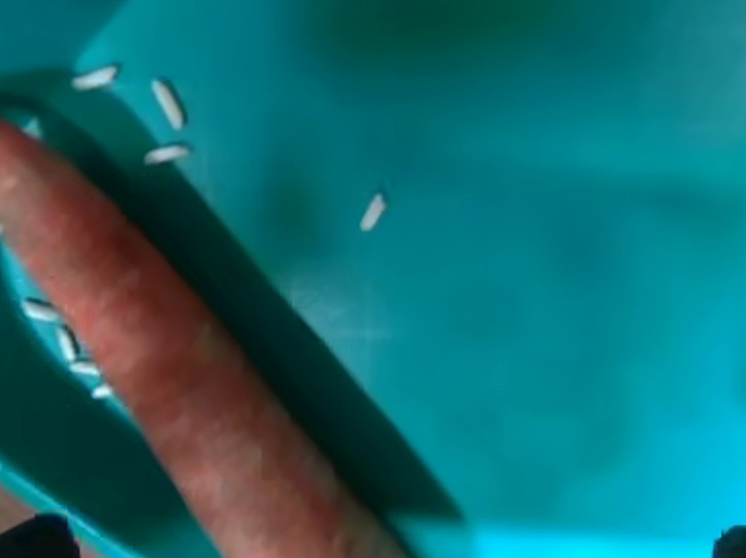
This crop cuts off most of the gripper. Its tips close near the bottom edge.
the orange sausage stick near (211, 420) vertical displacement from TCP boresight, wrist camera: Up: 1.6 cm
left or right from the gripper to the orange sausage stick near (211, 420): Left
